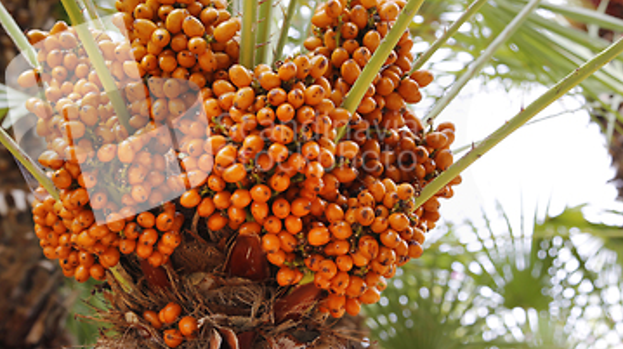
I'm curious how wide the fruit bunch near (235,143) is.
roughly 31.2cm
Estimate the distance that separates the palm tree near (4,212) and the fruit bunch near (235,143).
roughly 93.2cm
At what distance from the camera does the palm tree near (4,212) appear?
roughly 141.8cm
